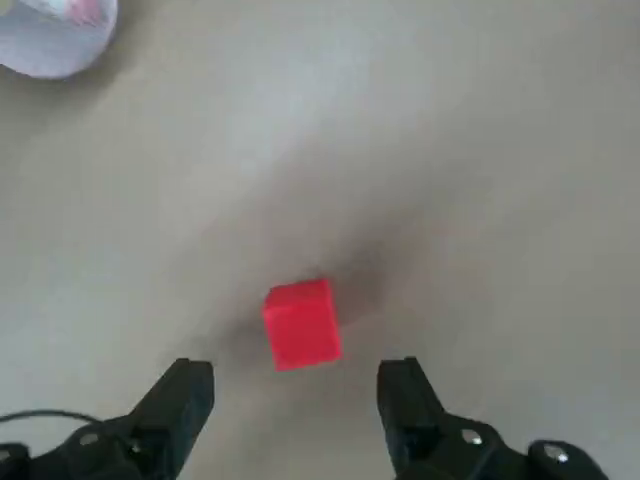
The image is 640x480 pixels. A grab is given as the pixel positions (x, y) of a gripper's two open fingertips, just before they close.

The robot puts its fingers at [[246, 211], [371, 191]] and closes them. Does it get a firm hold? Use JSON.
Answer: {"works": false, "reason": "misses"}

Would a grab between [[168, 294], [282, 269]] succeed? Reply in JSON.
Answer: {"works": false, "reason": "slips"}

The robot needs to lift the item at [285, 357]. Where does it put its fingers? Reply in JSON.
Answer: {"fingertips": [[256, 323], [354, 304]]}

